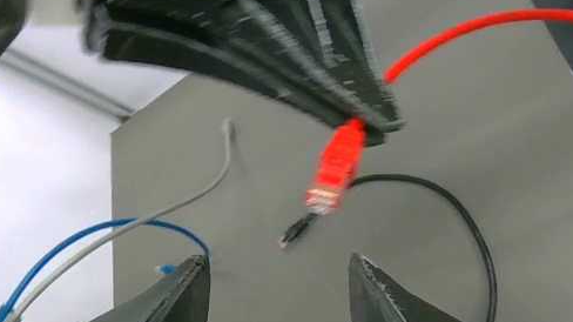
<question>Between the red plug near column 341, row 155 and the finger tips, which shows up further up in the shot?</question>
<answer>The red plug near column 341, row 155</answer>
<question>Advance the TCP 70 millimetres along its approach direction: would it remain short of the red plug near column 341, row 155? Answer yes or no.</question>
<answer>No</answer>
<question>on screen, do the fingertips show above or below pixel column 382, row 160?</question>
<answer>Below</answer>
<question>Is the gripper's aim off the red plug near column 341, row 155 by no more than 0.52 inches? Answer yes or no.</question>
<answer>No</answer>
